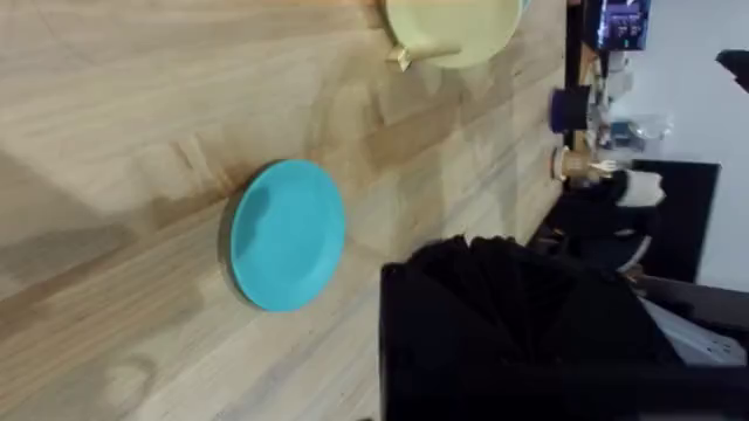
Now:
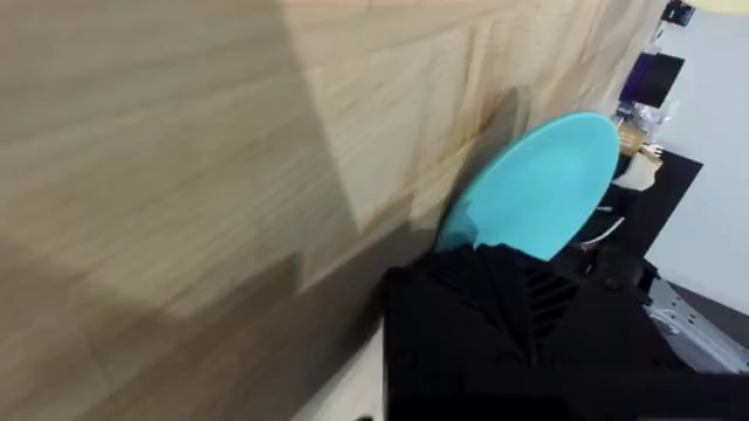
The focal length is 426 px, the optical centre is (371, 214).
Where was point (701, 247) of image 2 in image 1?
out of view
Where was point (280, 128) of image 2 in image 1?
[21, 206]
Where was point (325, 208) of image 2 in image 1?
[79, 240]
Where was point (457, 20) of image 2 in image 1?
[148, 141]
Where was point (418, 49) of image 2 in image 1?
[117, 160]
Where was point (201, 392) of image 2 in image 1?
[19, 329]
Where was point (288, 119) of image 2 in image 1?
[25, 202]
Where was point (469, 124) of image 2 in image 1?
[221, 187]
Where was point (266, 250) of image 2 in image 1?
[38, 259]
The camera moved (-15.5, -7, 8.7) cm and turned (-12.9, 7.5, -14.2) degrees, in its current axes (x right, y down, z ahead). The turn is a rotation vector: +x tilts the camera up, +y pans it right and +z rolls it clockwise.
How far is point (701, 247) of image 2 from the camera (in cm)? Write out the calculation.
Match in image 1: out of view, so can't triangulate
Depth ≈ 202.2 cm
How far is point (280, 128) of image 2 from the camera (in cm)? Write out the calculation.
Match in image 1: (21, 206)
Lens distortion: small
Corrected for the turn = (21, 206) rotated by (12.9, -7.5, 14.2) degrees = (-81, -11)
Disparity in x = -81 − 280 = -361 px
Pixels from centre = -81 − 371 = -452 px
Depth = (focal length × move right − pixels from centre × move ahead) ÷ disparity = (426 × (-15.5) − (-452) × 8.7) ÷ (-361) = (-6603 − (-3932.4)) ÷ (-361) = -2670.6 ÷ (-361) = 7.4 cm
